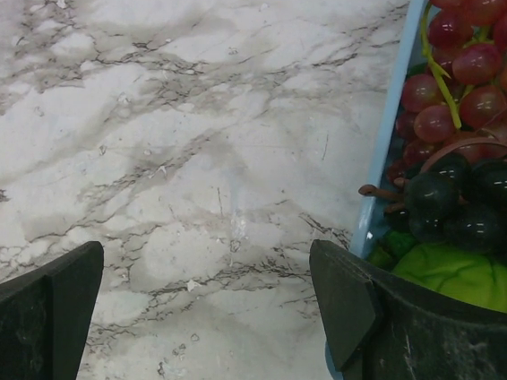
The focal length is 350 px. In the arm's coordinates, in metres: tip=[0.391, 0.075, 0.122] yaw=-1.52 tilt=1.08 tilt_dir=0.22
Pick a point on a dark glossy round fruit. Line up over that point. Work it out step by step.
Dark glossy round fruit: at (430, 194)
Going straight down, the gripper lands at: (253, 253)
Error right in the image ≈ 0.087 m
Error up in the image ≈ 0.017 m
Image right, in the arm's axes = (cos(yaw), sin(yaw)) = (cos(-1.52), sin(-1.52)) = (0.051, -0.999)
Image up, in the arm's axes = (-sin(yaw), cos(yaw)) = (0.999, 0.051)
Move = error right * image right + error up * image up = 0.087 * (0.051, -0.999) + 0.017 * (0.999, 0.051) = (0.021, -0.086) m
New position = tip + move = (0.391, 0.075) + (0.021, -0.086) = (0.412, -0.011) m
Distance to move = sqrt(0.021^2 + (-0.086)^2) = 0.089 m
Lined up before the move (within 0.02 m)? 0.089 >= 0.02, so no
